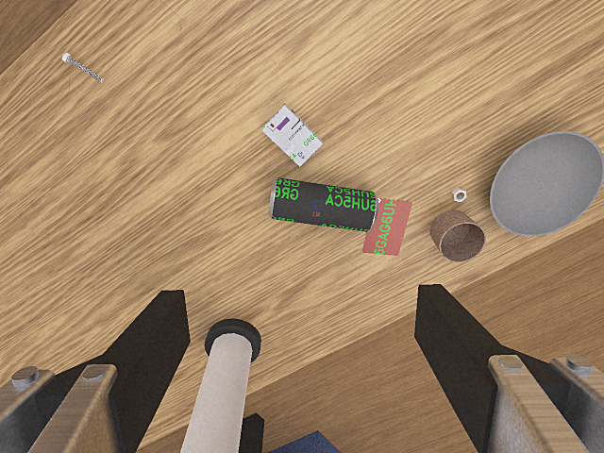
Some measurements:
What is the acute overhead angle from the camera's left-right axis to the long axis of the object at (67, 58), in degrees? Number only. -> 35
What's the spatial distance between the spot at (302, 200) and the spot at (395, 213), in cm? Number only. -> 14.5
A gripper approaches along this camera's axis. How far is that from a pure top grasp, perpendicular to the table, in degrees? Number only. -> 26
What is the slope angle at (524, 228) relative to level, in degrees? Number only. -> 52
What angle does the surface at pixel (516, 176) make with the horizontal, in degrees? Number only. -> 0
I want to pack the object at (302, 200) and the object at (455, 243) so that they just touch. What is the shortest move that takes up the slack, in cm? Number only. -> 9.2
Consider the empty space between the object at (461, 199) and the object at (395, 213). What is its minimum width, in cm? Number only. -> 5.3
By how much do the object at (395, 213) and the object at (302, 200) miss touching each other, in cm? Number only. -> 0.5
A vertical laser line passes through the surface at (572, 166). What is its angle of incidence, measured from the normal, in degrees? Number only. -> 28
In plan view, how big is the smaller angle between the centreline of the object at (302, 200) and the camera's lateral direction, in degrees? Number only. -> 9
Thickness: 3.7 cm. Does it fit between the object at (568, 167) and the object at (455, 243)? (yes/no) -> No.
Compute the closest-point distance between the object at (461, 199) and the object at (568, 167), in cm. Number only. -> 2.8
